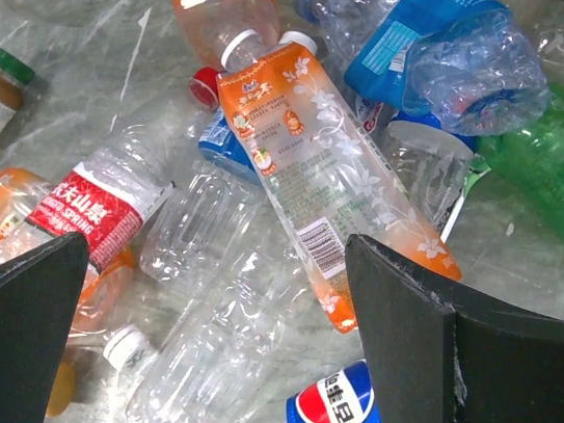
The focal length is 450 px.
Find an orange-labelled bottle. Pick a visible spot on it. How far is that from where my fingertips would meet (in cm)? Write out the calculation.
Where the fingertips would meet: pixel (216, 242), depth ≈ 14.9 cm
Orange-labelled bottle: pixel (315, 167), depth ≈ 26.5 cm
Forward = object depth - fingertip depth = 26.5 - 14.9 = 11.6 cm
Right of the fingertips ≈ 5.4 cm
Down from the fingertips ≈ -2.9 cm
Straight-line distance = sqrt(forward^2 + right^2 + down^2) = sqrt(11.6^2 + 5.4^2 + (-2.9)^2) = 13.1 cm
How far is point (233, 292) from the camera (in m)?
0.351
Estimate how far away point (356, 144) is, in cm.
26.3
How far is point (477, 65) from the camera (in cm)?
23.7
